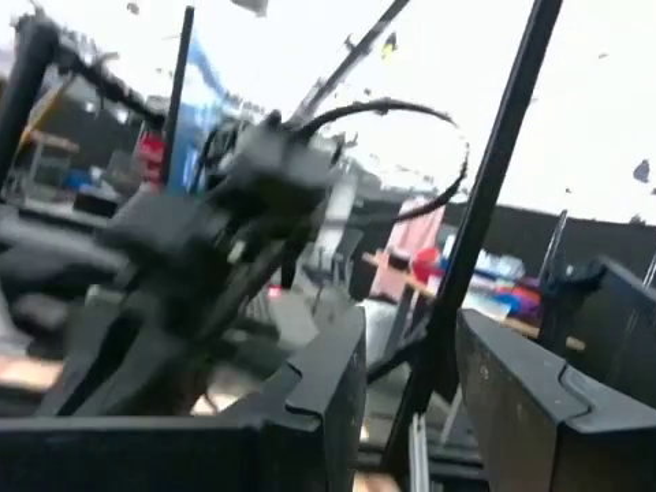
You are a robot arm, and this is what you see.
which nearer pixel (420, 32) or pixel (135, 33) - Pixel (420, 32)
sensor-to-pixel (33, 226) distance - 0.99 meters
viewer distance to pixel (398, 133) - 4.80 meters
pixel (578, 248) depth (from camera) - 2.74 meters
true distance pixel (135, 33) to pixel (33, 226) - 4.18 meters
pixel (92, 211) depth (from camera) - 1.22 meters
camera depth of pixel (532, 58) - 0.63 meters
